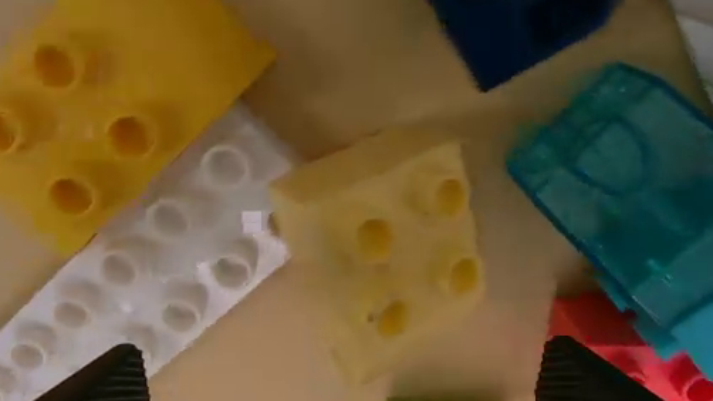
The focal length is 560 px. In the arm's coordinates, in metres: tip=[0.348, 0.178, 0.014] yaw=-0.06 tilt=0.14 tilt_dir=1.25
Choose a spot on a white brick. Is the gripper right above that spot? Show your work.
White brick: at (147, 266)
Going straight down, the gripper lands at: (341, 331)
Gap right in the image ~ -0.042 m
Gap up in the image ~ 0.005 m
Image right, in the arm's axes = (cos(yaw), sin(yaw)) = (cos(-0.06), sin(-0.06)) = (0.998, -0.060)
Image up, in the arm's axes = (-sin(yaw), cos(yaw)) = (0.060, 0.998)
Move = gap right * image right + gap up * image up = -0.042 * (0.998, -0.060) + 0.005 * (0.060, 0.998) = (-0.042, 0.008) m
Target = tip + move = (0.348, 0.178) + (-0.042, 0.008) = (0.306, 0.186) m
Distance to move = sqrt((-0.042)**2 + 0.008**2) = 0.043 m
Lined up (within 0.02 m)? 0.043 >= 0.02, so no
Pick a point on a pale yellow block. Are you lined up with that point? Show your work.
Pale yellow block: at (375, 252)
Going straight down, the gripper lands at: (341, 331)
Gap right in the image ~ 0.006 m
Gap up in the image ~ 0.016 m
Image right, in the arm's axes = (cos(yaw), sin(yaw)) = (cos(-0.06), sin(-0.06)) = (0.998, -0.060)
Image up, in the arm's axes = (-sin(yaw), cos(yaw)) = (0.060, 0.998)
Move = gap right * image right + gap up * image up = 0.006 * (0.998, -0.060) + 0.016 * (0.060, 0.998) = (0.007, 0.016) m
Target = tip + move = (0.348, 0.178) + (0.007, 0.016) = (0.355, 0.194) m
Distance to move = sqrt(0.007**2 + 0.016**2) = 0.017 m
Lined up (within 0.02 m)? 0.017 < 0.02, so yes
